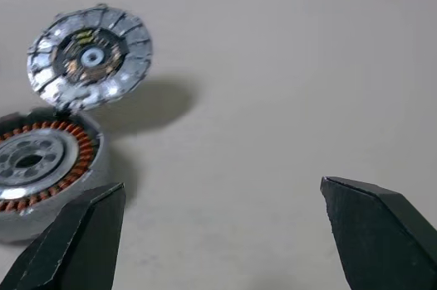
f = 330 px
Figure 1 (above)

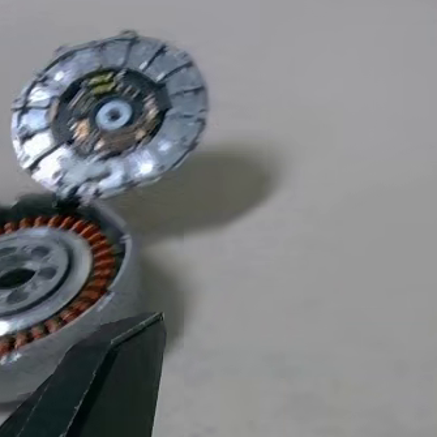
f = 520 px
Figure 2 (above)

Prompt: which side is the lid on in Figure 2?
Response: Left

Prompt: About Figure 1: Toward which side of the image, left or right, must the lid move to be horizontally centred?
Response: Right

